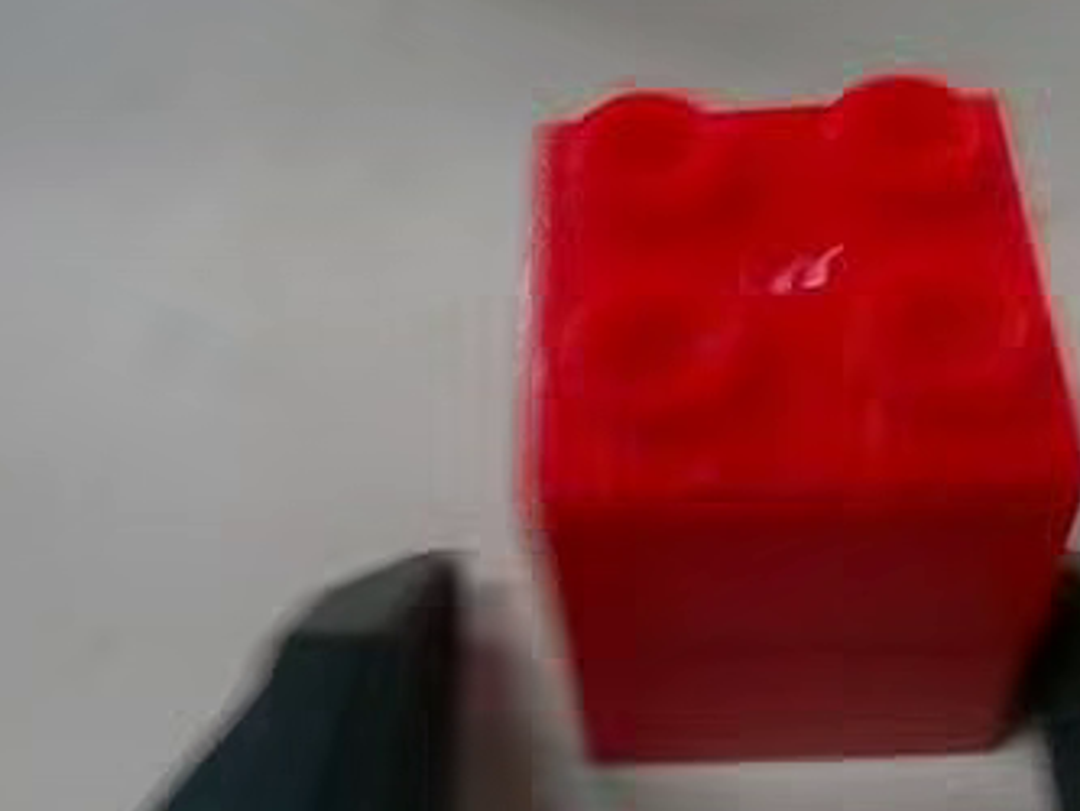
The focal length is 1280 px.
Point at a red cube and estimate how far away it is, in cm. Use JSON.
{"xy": [799, 416], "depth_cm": 7.9}
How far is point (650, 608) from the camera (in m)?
0.087
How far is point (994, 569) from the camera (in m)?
0.087
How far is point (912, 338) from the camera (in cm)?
8.0
